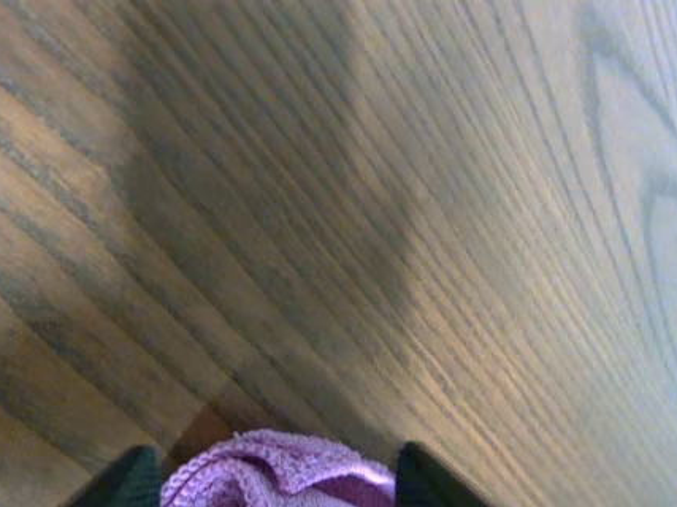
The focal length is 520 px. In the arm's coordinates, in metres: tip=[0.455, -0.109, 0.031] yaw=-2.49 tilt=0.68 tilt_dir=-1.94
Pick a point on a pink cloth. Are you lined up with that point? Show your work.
Pink cloth: pixel (279, 501)
Where the gripper would land if lowered vertically: (171, 405)
Offset right in the picture ~ 0.010 m
Offset up in the picture ~ -0.014 m
Picture right, in the arm's axes = (cos(yaw), sin(yaw)) = (cos(-2.49), sin(-2.49)) = (-0.795, -0.606)
Picture up, in the arm's axes = (-sin(yaw), cos(yaw)) = (0.606, -0.795)
Move = offset right * picture right + offset up * picture up = 0.010 * (-0.795, -0.606) + (-0.014) * (0.606, -0.795) = (-0.016, 0.005) m
Goal = tip + move = (0.455, -0.109) + (-0.016, 0.005) = (0.439, -0.104) m
Distance to move = sqrt((-0.016)**2 + 0.005**2) = 0.017 m
Lined up (within 0.02 m)? 0.017 < 0.02, so yes
